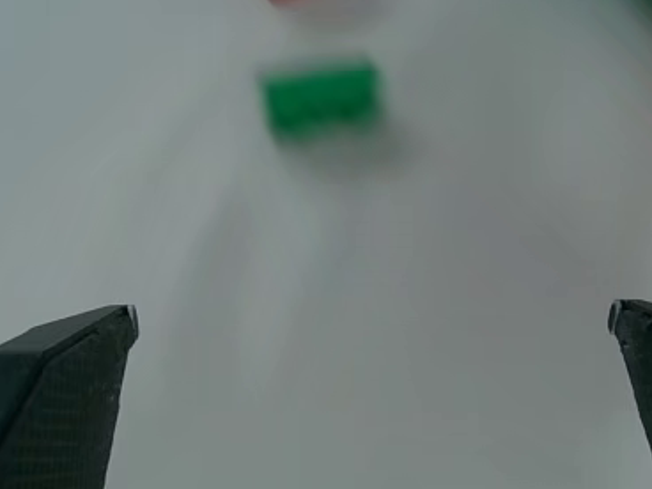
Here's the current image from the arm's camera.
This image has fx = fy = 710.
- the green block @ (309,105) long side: 3 centimetres
